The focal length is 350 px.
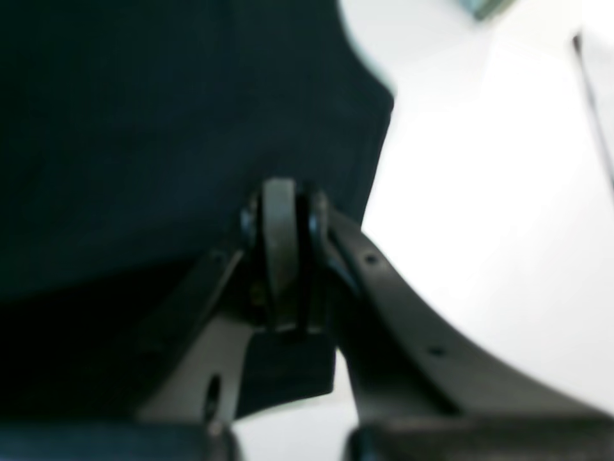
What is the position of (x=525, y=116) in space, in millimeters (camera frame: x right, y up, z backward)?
(197, 102, -321)

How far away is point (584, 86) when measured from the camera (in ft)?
1.16

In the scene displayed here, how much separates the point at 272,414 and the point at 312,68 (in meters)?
0.23

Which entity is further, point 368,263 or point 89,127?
point 89,127

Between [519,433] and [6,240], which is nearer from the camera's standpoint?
[519,433]

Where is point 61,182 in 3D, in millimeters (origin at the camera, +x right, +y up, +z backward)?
(-139, 27, -194)

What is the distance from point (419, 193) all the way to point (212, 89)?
165mm

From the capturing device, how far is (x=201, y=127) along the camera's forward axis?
0.23 m

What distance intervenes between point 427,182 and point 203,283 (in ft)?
0.76

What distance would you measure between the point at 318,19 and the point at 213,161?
147 mm

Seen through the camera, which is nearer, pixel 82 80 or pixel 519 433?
pixel 519 433

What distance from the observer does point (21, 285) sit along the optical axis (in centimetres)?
17.7

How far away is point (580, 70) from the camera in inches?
14.10

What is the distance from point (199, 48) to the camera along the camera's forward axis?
0.24 metres

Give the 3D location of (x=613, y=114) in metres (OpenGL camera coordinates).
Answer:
(0.305, 0.115, -0.354)

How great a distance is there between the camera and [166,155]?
0.703 feet

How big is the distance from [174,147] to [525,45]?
0.34 m

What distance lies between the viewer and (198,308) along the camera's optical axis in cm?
6.9

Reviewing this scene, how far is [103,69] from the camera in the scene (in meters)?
0.21

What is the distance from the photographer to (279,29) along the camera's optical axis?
260mm

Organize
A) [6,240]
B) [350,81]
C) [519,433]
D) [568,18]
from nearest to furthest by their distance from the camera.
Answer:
[519,433] < [6,240] < [350,81] < [568,18]

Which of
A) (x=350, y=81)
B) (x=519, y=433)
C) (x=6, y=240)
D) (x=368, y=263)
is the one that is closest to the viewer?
(x=519, y=433)

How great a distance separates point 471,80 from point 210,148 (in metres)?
0.23
